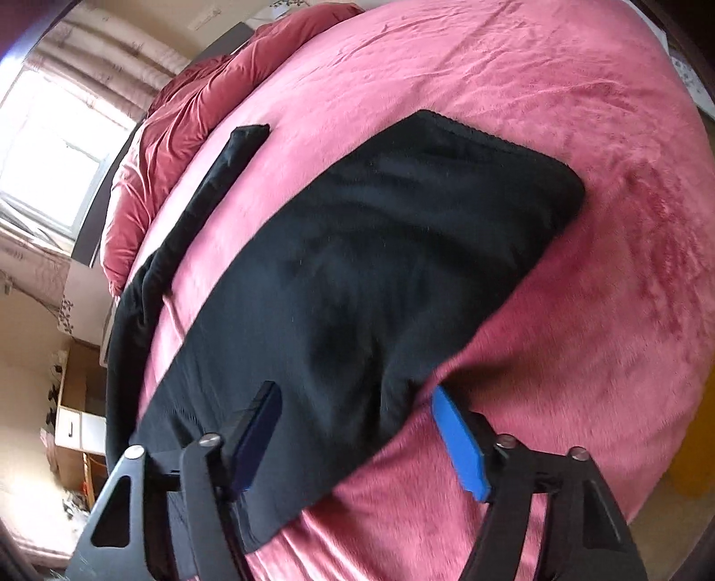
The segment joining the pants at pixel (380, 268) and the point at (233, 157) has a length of 32.6cm.
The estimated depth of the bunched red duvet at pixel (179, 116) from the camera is 70.0cm.
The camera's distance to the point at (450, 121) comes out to 14.8cm.
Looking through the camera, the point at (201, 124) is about 73.0cm away.
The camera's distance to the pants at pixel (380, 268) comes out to 13.4cm.
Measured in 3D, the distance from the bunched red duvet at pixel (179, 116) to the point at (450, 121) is 110.5cm.
